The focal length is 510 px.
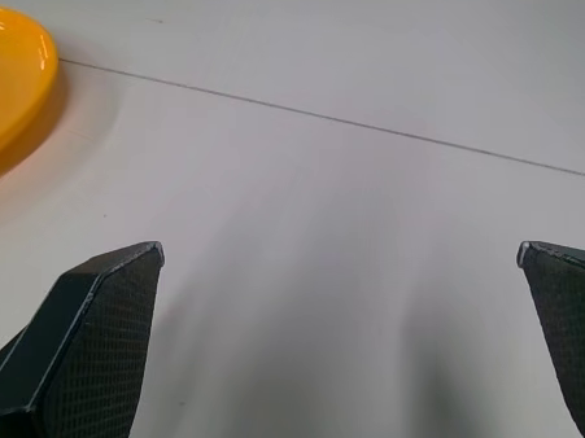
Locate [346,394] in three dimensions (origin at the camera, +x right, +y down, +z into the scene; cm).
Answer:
(1.6, 5.4, 15.5)

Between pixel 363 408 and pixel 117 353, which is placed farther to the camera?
pixel 363 408

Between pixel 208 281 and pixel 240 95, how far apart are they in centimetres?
13.2

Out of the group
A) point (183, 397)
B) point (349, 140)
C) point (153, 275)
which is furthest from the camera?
point (349, 140)

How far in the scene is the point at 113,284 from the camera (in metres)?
0.077

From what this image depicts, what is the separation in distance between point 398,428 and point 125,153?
170mm

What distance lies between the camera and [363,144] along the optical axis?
0.253 metres

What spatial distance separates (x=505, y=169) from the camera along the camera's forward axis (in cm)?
24.4

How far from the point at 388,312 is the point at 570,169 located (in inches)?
5.15

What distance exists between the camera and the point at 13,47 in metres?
0.279

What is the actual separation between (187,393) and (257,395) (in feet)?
0.069

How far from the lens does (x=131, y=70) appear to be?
296 mm

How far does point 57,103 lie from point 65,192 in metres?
0.076

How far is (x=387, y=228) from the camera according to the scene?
0.687ft

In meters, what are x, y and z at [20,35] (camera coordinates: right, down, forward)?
(-0.153, -0.103, 0.279)

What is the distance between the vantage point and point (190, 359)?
0.524 feet

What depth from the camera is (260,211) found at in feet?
0.700

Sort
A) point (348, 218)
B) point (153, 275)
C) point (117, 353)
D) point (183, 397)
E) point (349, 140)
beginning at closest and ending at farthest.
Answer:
point (117, 353) → point (153, 275) → point (183, 397) → point (348, 218) → point (349, 140)

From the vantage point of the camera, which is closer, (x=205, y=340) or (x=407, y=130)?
(x=205, y=340)

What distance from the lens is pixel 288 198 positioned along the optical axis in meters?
0.221

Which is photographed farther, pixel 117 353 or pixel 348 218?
pixel 348 218

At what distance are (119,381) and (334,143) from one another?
193 mm

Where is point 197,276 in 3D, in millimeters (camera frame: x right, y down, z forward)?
(-35, 21, 186)
